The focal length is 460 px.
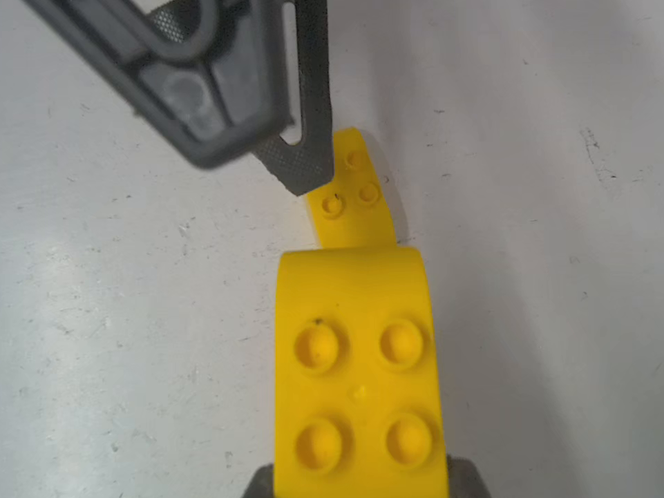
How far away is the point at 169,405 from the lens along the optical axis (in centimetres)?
18.7

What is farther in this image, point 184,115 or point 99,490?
point 99,490

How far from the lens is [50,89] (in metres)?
0.218

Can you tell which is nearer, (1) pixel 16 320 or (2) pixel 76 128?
(1) pixel 16 320

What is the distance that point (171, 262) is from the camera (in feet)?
0.663

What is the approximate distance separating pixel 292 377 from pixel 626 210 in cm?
21.8

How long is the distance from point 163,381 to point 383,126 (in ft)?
0.491

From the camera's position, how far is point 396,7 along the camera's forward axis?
0.256 meters

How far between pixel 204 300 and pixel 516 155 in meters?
0.167

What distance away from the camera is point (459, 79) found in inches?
9.72

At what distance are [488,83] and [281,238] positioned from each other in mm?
139

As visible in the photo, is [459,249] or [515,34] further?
[515,34]

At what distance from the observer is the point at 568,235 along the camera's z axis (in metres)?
0.228

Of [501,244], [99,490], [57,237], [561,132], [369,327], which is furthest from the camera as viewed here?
[561,132]

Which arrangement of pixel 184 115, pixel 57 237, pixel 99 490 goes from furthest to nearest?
pixel 57 237 → pixel 99 490 → pixel 184 115

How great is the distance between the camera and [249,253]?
20.7 cm

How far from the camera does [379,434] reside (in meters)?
0.085

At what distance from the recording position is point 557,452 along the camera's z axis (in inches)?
7.83

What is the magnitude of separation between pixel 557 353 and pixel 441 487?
5.87 inches

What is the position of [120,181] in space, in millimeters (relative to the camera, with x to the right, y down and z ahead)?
(-97, -29, 210)

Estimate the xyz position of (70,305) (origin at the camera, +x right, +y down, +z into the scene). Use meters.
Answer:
(-0.110, 0.022, 0.193)

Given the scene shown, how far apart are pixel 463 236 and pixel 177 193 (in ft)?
0.444

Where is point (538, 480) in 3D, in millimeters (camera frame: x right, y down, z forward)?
(83, 86, 195)
